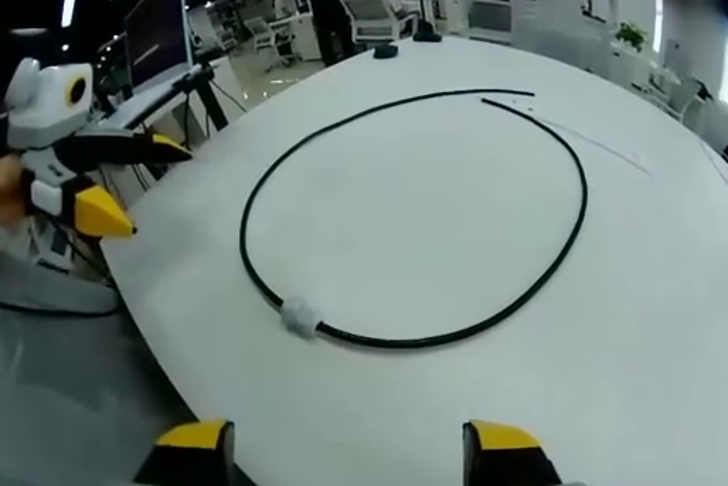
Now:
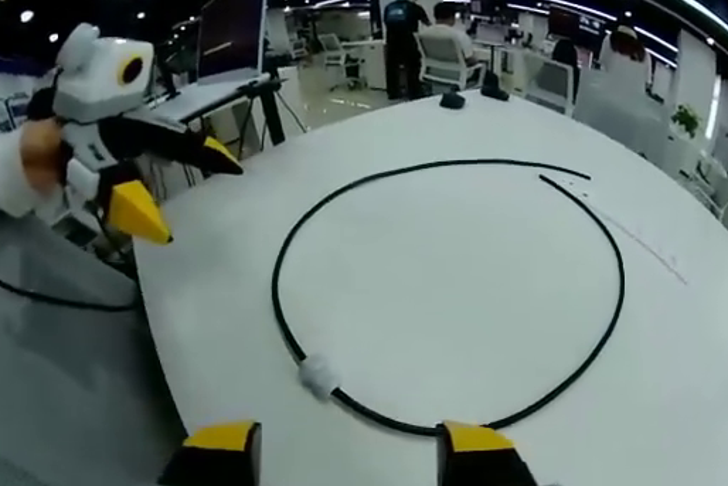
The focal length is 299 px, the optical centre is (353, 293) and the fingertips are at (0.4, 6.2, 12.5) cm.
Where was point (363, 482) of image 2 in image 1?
[364, 407]
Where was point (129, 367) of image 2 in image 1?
[125, 372]
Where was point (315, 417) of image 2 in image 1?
[304, 356]
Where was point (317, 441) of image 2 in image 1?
[311, 378]
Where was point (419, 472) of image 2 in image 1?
[415, 384]
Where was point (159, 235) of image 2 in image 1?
[124, 230]
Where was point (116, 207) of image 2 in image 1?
[81, 212]
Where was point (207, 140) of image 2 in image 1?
[155, 137]
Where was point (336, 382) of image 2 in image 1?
[319, 317]
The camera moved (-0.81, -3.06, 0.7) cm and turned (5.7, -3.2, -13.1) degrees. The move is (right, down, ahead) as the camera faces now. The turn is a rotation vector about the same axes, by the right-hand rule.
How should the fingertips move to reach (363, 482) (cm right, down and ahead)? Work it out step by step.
Match in image 1: (364, 407)
Lens distortion: too large to triangulate
Depth ≈ 17.2 cm
Right of the camera ≈ 0.7 cm
Down from the camera ≈ 12.7 cm
Offset = (right, down, depth) - fingertips = (0.7, 12.7, 17.2) - (0.4, 6.2, 12.5) = (0.3, 6.5, 4.7) cm
Between the fingers? no
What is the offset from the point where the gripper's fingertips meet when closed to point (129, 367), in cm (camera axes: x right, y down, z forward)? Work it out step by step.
Match in image 1: (125, 372)
Lens distortion: too large to triangulate
Depth ≈ 22.8 cm
Right of the camera ≈ -22.1 cm
Down from the camera ≈ 7.4 cm
Offset = (right, down, depth) - fingertips = (-22.1, 7.4, 22.8) - (0.4, 6.2, 12.5) = (-22.5, 1.2, 10.3) cm
Between the fingers? no
